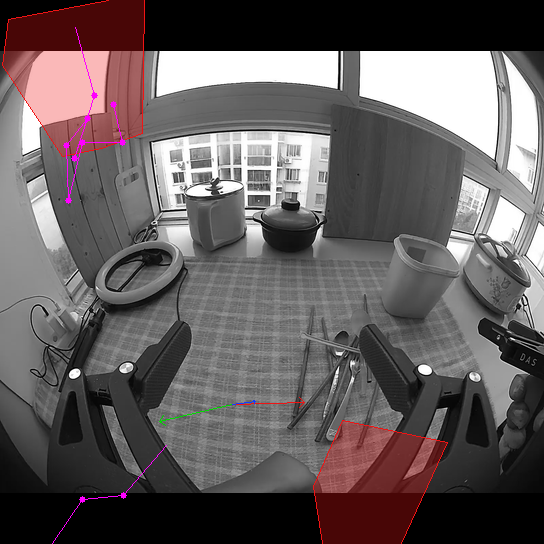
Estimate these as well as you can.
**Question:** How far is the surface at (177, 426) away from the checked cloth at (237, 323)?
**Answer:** 216 mm

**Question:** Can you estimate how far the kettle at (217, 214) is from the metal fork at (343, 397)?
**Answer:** 472 mm

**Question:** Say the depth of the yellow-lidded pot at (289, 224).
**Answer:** 518 mm

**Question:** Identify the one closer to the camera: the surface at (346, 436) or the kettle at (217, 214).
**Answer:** the surface at (346, 436)

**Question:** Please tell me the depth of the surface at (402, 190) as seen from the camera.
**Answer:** 549 mm

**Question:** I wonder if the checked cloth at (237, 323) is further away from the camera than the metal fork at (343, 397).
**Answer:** yep

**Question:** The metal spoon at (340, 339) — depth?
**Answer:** 334 mm

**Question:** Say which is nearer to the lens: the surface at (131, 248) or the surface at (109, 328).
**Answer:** the surface at (109, 328)

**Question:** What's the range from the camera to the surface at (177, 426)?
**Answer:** 208 mm

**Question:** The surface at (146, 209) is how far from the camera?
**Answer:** 650 mm

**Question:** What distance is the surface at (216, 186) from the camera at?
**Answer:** 543 mm

